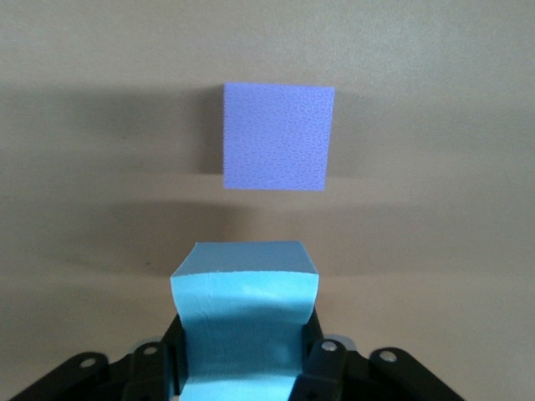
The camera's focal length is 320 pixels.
> Of the two, the purple block at [278, 136] and the held blue block at [244, 321], which one is farther back?
the purple block
> What width must the gripper clear to close on the purple block at [278, 136]? A rough figure will do. Write numbers in words.
six centimetres
